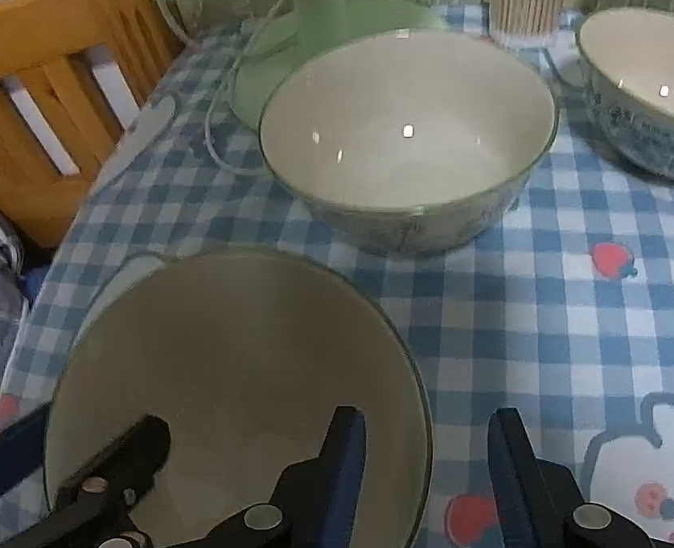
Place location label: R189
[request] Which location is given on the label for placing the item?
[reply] The label gives the location as R189.
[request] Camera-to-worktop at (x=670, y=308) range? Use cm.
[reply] 19.9 centimeters.
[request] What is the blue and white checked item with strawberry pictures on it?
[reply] It is a tablecloth.
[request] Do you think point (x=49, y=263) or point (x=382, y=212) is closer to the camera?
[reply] Point (x=382, y=212).
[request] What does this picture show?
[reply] Cream-coloured bowls sit on a table with a checked cloth, with dark gripper fingers in the foreground and part of a wooden chair at the left.
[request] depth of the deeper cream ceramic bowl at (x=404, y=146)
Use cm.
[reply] 25.0 centimeters.
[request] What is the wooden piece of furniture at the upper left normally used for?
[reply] Sitting on
